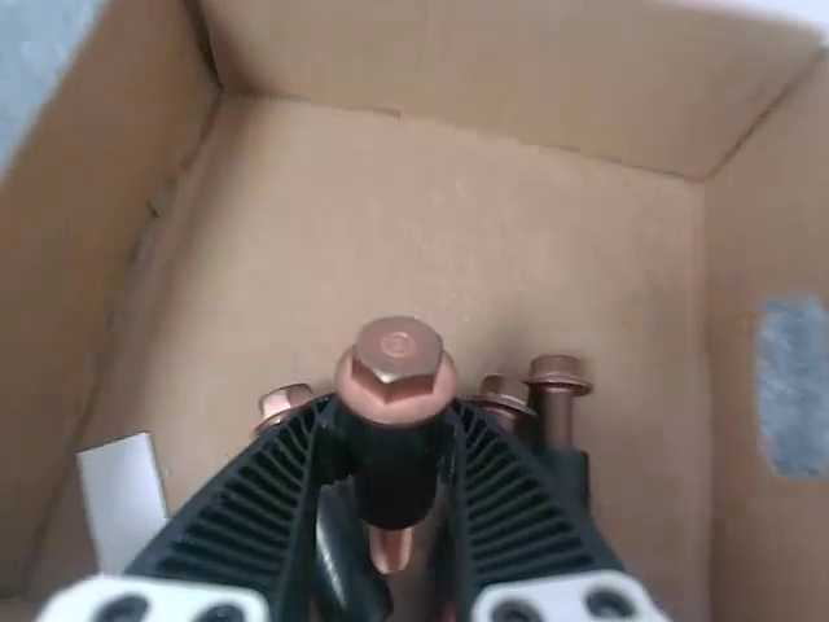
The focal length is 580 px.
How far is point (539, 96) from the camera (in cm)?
20.1
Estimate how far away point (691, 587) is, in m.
0.170
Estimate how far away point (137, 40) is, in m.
0.161
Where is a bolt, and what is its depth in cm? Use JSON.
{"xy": [557, 379], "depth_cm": 17.3}
